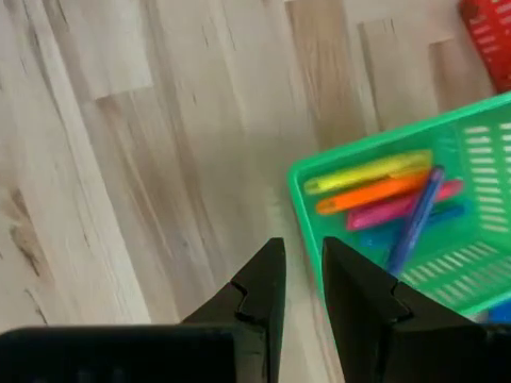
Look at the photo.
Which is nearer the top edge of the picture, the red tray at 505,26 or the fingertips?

The red tray at 505,26.

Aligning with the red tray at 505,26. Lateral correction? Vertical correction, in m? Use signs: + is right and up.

(+0.126, +0.076)

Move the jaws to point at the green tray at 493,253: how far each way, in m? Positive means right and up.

(+0.138, -0.066)

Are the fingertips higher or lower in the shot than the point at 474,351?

Higher.

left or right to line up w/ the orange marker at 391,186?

right

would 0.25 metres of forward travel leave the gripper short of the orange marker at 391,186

Nope.

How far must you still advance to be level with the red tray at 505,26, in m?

0.130

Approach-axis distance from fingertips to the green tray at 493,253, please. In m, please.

0.108

